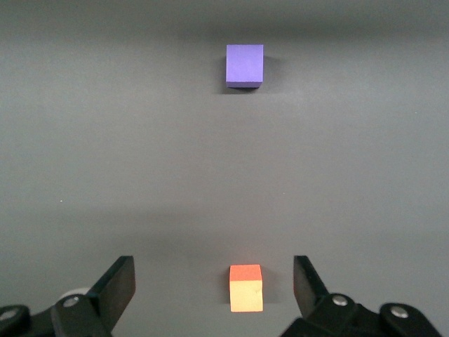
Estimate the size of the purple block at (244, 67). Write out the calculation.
True span ≈ 6.8 cm
Endpoints: (244, 45), (244, 87)
Apparent span = 87 - 45 = 42 px
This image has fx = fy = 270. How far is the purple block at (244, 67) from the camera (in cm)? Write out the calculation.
Depth = focal length × true span / apparent span = 270 × 6.8 / 42 = 43.7 cm
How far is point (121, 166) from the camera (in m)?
0.539
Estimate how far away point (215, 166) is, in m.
0.532
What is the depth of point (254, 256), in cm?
55.5
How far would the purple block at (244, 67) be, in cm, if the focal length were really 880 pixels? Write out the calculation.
Depth = focal length × true span / apparent span = 880 × 6.8 / 42 = 142.5 cm
